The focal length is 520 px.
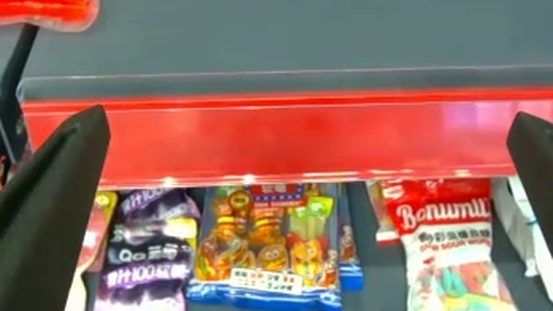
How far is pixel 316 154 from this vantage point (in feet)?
0.72

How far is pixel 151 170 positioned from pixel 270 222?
14.40 inches

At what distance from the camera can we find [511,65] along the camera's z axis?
0.22m

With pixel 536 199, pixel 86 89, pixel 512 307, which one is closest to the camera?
pixel 536 199

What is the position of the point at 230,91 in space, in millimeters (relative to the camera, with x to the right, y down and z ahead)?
(-19, -27, 213)

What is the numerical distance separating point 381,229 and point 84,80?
1.449 ft

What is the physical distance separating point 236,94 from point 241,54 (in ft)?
0.06

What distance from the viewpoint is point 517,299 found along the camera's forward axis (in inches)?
21.70

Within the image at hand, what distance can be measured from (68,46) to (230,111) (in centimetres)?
8.0

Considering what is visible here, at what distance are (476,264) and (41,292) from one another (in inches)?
21.56

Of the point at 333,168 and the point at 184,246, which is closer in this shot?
the point at 333,168

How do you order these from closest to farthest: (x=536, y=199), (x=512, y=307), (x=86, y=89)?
(x=536, y=199) < (x=86, y=89) < (x=512, y=307)

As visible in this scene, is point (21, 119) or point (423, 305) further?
point (423, 305)

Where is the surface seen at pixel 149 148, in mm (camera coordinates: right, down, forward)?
(-53, -3, 215)

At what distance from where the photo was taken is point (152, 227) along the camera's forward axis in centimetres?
56.8

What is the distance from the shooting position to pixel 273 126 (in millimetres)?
212

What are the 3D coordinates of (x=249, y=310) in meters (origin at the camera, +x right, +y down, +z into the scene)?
(-0.028, 0.161, 0.544)

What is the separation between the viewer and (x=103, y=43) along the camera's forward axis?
226 mm

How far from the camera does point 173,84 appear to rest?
0.21m

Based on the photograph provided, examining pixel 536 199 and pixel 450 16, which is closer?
pixel 536 199

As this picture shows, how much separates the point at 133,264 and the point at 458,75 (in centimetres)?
42.9

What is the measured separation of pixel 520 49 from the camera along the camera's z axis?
0.22 metres

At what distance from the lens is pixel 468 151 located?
0.728 ft
